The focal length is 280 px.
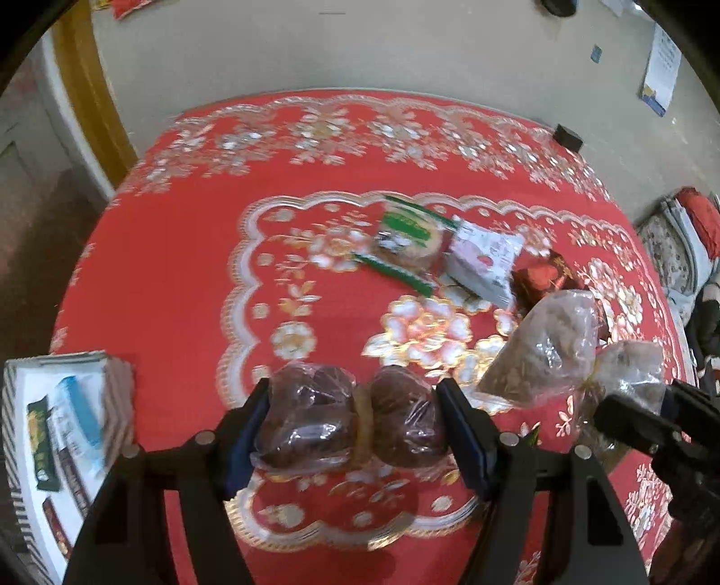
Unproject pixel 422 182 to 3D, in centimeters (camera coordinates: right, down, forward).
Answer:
(6.8, -13.1, 25.7)

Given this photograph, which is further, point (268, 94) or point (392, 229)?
point (268, 94)

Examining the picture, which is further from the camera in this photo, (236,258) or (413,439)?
(236,258)

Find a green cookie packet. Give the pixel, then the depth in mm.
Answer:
(405, 239), 190 mm

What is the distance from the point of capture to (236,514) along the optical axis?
0.408 ft

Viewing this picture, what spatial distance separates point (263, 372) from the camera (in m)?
0.166

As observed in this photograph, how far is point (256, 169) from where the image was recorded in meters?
0.254

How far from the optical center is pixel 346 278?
0.200 metres

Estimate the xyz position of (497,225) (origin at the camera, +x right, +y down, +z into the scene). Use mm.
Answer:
(141, -84, 240)

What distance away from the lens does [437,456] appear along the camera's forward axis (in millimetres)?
87

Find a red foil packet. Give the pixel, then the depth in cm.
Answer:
(540, 279), 18.7 cm

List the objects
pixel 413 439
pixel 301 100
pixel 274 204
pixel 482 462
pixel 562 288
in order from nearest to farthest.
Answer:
pixel 482 462, pixel 413 439, pixel 562 288, pixel 274 204, pixel 301 100

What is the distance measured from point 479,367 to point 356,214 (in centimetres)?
15.8

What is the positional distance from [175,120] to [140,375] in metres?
0.463

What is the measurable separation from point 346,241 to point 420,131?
231 millimetres

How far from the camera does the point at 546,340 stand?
4.08 inches

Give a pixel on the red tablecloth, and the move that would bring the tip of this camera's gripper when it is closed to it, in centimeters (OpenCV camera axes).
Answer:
[180,279], offset (-14.2, -5.9, 6.2)

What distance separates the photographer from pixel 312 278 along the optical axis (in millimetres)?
198

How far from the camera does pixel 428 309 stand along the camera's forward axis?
0.193m

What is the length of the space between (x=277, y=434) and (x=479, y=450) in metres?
0.063
